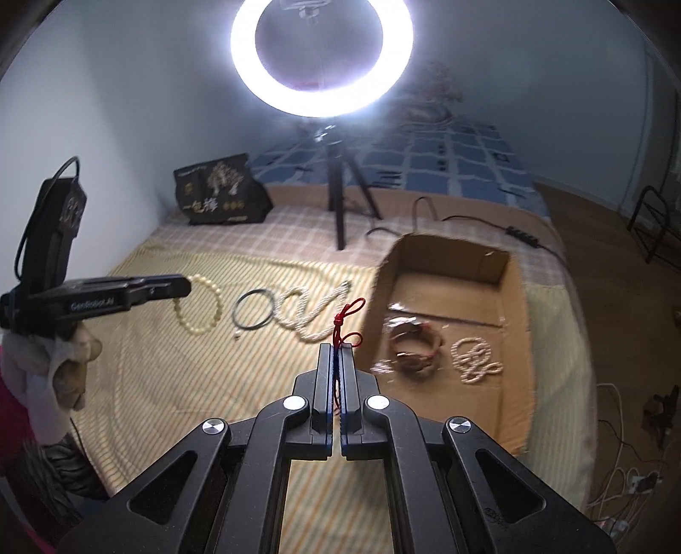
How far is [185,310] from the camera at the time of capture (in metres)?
0.384

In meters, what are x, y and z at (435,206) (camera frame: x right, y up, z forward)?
(0.205, 0.157, 0.492)

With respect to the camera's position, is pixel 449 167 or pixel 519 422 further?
pixel 449 167

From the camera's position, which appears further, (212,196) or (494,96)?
(494,96)

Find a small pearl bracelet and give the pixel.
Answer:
(473, 356)

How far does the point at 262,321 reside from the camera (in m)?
0.351

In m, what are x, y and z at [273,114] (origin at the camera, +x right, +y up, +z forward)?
(-0.273, 0.750, 0.975)

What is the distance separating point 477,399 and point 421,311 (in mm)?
133

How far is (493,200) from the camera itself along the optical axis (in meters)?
0.517

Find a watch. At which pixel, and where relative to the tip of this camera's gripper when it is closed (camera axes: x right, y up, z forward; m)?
[415, 345], offset (0.093, -0.037, 0.161)

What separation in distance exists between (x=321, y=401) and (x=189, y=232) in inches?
24.12

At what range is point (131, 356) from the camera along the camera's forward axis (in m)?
0.329

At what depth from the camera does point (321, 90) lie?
30.2 cm

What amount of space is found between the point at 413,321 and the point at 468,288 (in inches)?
3.94

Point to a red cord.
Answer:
(338,320)

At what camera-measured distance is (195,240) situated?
52.6 cm

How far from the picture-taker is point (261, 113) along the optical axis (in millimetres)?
903

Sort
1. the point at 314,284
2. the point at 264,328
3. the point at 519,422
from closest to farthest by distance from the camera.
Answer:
the point at 519,422 → the point at 264,328 → the point at 314,284

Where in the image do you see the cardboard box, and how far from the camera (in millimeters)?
(515, 307), 256 millimeters

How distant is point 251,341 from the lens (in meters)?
0.329

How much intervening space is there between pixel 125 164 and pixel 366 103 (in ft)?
1.998
